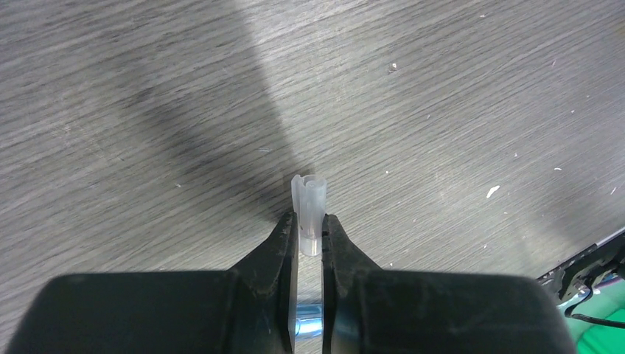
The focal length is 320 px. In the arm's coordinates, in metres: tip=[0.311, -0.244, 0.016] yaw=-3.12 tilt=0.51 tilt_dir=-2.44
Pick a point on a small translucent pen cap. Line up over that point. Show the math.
Small translucent pen cap: at (309, 186)
Where the gripper would land: (305, 213)
Gap right in the image ≈ 0.000 m
Gap up in the image ≈ 0.019 m
Image right, in the arm's axes = (cos(yaw), sin(yaw)) = (cos(-3.12), sin(-3.12)) = (-1.000, -0.022)
Image up, in the arm's axes = (-sin(yaw), cos(yaw)) = (0.022, -1.000)
Move = gap right × image right + gap up × image up = 0.000 × (-1.000, -0.022) + 0.019 × (0.022, -1.000) = (0.000, -0.019) m
Goal = tip + move = (0.311, -0.244) + (0.000, -0.019) = (0.311, -0.263) m
Length of the move = √(0.000² + (-0.019)²) = 0.019 m
Already lined up (within 0.02 m)? 0.019 < 0.02, so yes
